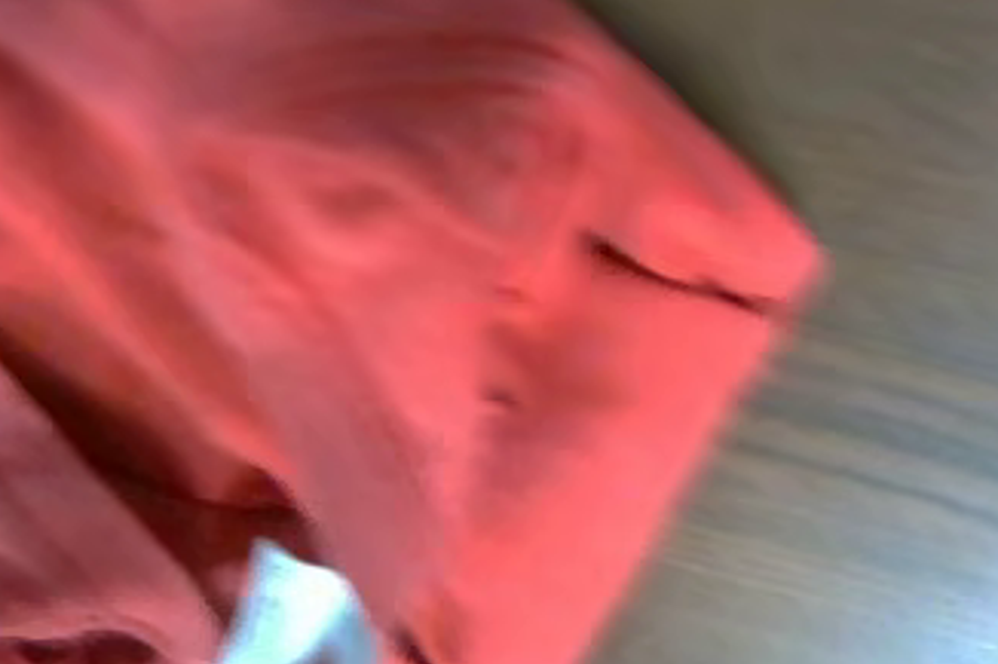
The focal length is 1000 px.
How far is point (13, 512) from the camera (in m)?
0.200
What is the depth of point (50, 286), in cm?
20.9
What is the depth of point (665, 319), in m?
0.197
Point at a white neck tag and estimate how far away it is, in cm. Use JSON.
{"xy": [298, 628], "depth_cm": 20.0}
